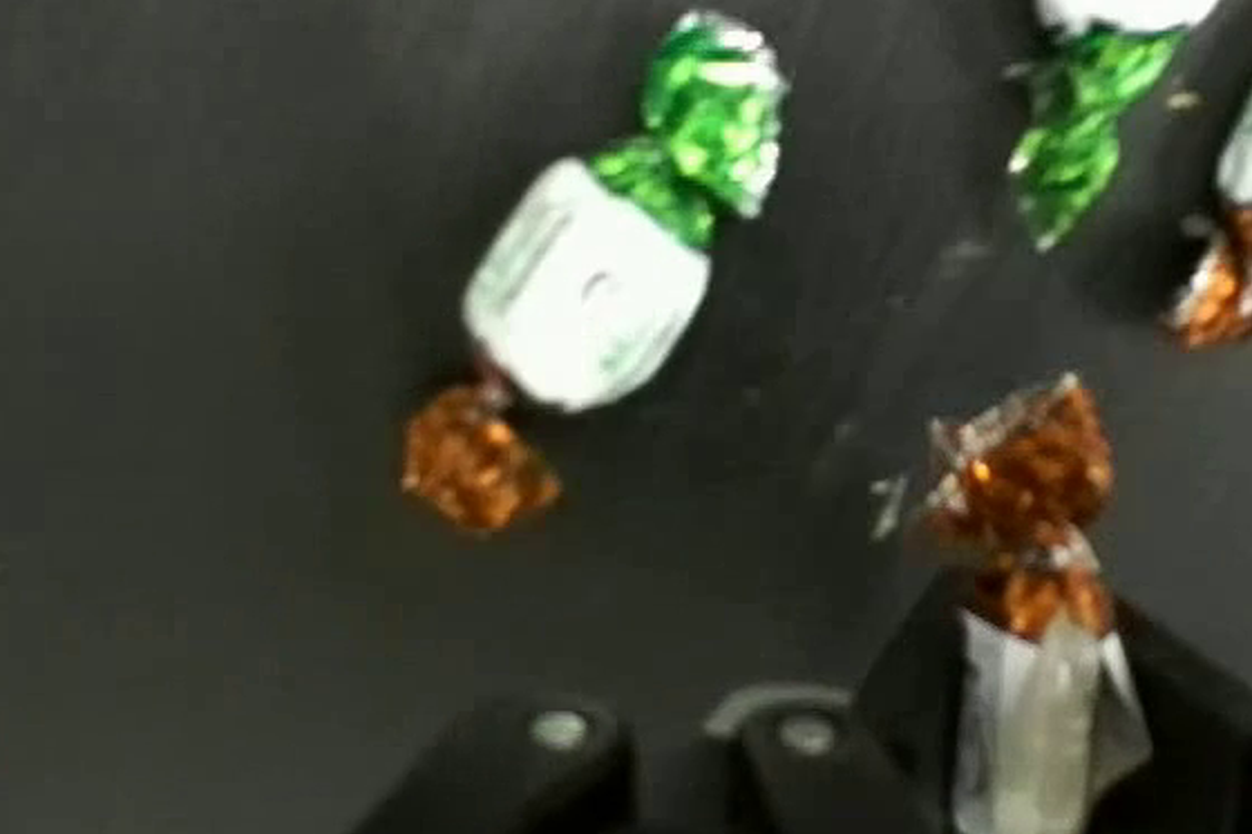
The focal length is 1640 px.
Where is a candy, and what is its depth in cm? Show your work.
Position in the image: (593, 269)
Edge pixels: (438, 511), (756, 35)
Span in the image = √((756 - 438)² + (511 - 35)²) = 572 px
Physical span ≈ 6.1 cm
Distance = focal length · physical span / span in the image = 1640 · 6.1 / 572 = 17.5 cm
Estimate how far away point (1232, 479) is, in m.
0.196
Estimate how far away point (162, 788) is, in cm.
20.0
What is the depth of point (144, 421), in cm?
18.3
